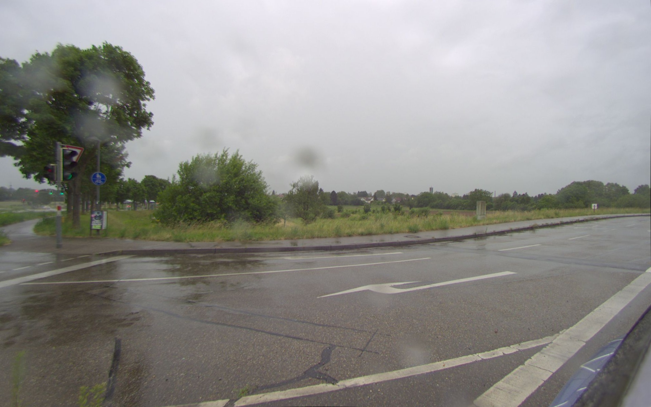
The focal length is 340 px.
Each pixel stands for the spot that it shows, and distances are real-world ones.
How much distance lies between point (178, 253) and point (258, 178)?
13.1 meters

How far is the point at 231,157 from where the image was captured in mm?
25202

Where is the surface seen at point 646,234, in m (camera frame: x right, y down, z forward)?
(14.80, 1.53, 15.30)

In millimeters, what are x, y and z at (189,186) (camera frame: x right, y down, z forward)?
(-9017, -850, 22948)

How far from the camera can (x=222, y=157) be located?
22.3m

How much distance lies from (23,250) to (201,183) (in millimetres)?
10497

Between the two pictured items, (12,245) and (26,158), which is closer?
(12,245)

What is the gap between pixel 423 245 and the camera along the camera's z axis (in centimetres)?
1370

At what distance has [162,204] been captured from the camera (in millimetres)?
21437

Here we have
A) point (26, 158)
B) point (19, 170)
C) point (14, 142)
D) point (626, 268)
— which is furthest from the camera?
point (19, 170)

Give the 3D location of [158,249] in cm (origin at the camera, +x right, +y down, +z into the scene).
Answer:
(-538, 157, 1110)

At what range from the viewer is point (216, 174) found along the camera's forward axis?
2111 cm

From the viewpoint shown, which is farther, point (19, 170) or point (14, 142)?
point (19, 170)

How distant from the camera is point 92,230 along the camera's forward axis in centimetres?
1789

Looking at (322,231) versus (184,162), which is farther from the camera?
(184,162)

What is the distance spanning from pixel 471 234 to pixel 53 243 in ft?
57.2

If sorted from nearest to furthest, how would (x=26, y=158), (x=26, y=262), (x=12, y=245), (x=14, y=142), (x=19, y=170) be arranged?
(x=26, y=262) → (x=12, y=245) → (x=14, y=142) → (x=26, y=158) → (x=19, y=170)

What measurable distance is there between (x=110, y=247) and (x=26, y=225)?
16422mm

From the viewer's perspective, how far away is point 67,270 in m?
7.96

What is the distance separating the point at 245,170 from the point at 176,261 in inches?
564

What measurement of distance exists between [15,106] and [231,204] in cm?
1097

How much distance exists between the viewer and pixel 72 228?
1820 cm

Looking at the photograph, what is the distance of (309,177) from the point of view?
1907 inches
